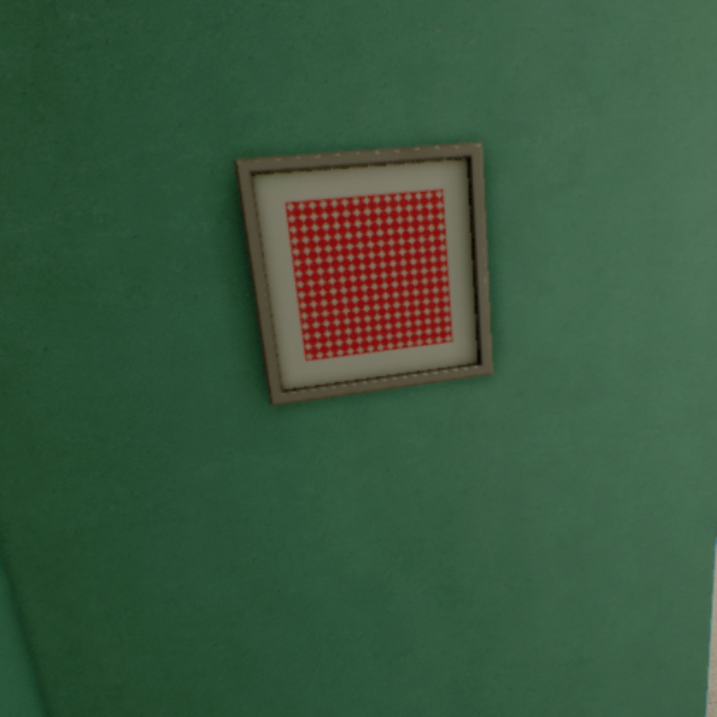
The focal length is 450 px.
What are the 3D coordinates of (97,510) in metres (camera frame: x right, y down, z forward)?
(-0.39, 0.23, 0.71)

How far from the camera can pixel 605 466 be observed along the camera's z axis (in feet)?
2.67

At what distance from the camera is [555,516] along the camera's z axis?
82 cm

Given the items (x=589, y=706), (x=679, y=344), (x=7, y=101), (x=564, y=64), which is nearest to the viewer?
(x=7, y=101)

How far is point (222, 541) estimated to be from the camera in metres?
0.75

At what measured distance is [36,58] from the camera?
567mm

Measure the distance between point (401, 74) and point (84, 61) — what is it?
415 millimetres

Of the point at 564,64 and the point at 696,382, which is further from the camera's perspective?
the point at 696,382

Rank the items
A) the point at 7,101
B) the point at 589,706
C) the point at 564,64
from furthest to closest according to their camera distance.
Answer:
the point at 589,706, the point at 564,64, the point at 7,101

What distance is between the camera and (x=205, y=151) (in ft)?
2.02

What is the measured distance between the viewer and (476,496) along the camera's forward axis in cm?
79

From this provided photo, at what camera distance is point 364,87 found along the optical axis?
0.62 metres

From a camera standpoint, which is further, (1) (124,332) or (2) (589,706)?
(2) (589,706)

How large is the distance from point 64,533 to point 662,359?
1012 millimetres

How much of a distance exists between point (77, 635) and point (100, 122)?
2.53ft

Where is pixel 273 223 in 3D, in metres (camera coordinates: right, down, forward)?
(-0.12, -0.19, 0.64)

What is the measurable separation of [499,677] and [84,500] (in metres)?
0.81

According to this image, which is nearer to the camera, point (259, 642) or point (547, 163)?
point (547, 163)

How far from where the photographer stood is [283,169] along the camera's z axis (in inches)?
24.2

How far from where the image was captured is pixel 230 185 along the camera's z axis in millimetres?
629

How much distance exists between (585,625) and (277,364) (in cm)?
78

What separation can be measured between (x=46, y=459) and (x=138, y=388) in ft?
0.55

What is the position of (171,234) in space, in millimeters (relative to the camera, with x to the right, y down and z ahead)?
(-261, -174, 634)
